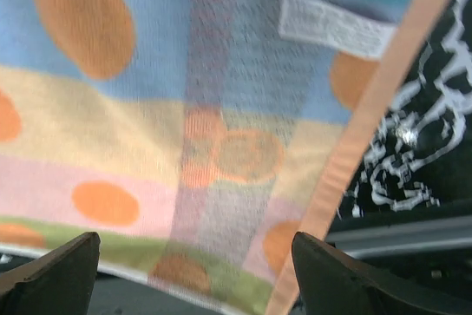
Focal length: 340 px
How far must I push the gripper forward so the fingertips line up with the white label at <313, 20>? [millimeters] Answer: 71
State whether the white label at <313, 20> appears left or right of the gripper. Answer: right
